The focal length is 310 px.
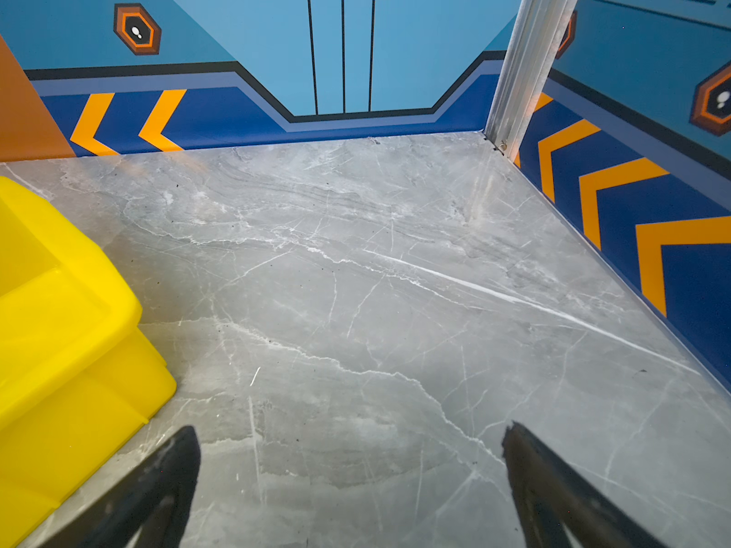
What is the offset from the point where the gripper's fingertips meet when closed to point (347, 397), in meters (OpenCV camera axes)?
(-0.006, 0.021, 0.090)

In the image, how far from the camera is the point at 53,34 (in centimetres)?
30.6

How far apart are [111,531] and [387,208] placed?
0.278 m

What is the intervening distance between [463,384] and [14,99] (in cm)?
55.4

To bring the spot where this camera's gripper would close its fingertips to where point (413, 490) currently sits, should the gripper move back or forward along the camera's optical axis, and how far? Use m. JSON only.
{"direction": "forward", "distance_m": 0.063}

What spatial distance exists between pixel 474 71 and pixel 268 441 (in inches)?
18.31

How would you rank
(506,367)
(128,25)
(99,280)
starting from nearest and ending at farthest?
(99,280), (506,367), (128,25)

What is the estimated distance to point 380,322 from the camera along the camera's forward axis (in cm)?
22.0

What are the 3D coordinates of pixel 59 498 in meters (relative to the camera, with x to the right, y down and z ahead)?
(-0.144, 0.099, 0.141)

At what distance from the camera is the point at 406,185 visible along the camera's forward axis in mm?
334

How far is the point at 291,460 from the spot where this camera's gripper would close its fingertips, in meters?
0.088

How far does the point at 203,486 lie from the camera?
0.153m

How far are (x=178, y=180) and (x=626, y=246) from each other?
1.549 feet

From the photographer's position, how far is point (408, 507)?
0.154m

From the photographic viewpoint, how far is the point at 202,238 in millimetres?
268

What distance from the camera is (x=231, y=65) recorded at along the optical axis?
356mm

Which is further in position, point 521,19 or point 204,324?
point 521,19

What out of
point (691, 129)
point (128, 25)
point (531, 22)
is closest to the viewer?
point (691, 129)

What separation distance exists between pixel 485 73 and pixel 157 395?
49.0cm

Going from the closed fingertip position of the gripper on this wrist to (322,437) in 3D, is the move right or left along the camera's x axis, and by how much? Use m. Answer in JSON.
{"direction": "left", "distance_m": 0.018}

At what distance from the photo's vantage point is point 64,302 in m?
0.213

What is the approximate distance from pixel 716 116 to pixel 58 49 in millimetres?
614

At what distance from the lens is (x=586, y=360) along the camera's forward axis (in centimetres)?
20.9

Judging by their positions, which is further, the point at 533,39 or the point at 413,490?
the point at 533,39

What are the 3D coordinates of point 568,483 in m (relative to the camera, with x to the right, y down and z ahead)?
(0.045, 0.044, 0.072)

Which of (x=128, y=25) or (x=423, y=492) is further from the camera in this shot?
(x=128, y=25)

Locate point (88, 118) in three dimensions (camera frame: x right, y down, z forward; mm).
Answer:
(-346, -182, 363)
